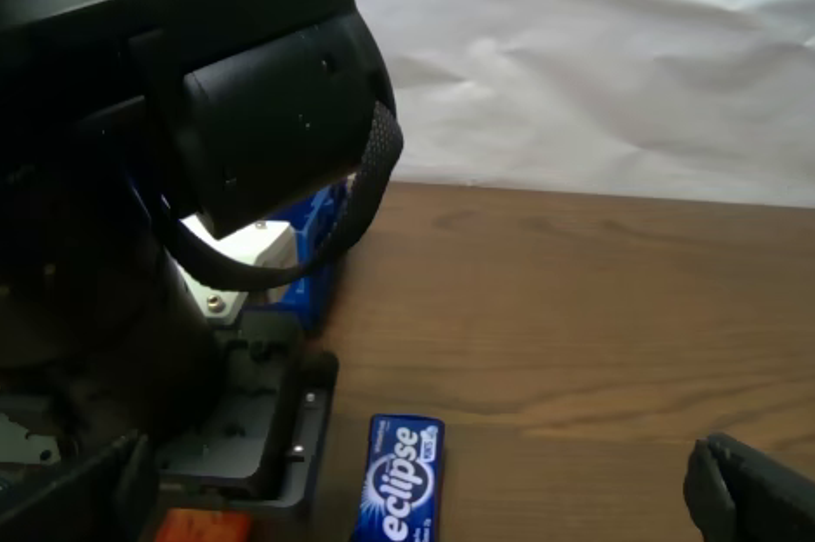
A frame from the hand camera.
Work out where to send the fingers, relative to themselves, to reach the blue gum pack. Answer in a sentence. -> To land the fingertips on the blue gum pack, translate the gripper 1.5 cm to the left, 14.2 cm down and 10.5 cm forward.
